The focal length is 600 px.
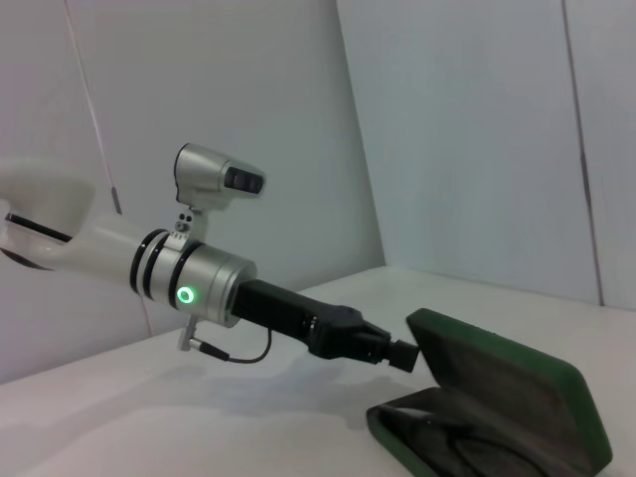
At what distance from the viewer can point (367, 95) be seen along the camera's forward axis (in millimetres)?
848

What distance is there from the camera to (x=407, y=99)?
768 mm

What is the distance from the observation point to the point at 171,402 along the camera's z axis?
1.785ft

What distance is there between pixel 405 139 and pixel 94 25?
0.401 m

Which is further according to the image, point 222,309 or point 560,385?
point 222,309

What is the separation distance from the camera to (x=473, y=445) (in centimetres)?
37.2

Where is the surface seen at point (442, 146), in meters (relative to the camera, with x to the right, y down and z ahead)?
(0.143, -0.114, 0.733)

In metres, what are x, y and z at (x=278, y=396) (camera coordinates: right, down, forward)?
(-0.040, 0.135, 0.522)

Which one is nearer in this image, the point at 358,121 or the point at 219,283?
the point at 219,283

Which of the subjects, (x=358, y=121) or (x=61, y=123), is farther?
(x=358, y=121)

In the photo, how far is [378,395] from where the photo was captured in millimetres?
494

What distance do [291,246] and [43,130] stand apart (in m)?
0.344

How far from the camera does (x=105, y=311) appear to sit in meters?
0.717

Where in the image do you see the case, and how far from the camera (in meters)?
(516,383), 0.340 meters

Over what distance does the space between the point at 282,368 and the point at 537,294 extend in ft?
0.973

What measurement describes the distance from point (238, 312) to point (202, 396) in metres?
0.167

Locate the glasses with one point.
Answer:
[468, 444]

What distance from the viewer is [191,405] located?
530mm

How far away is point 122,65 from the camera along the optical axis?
0.707m
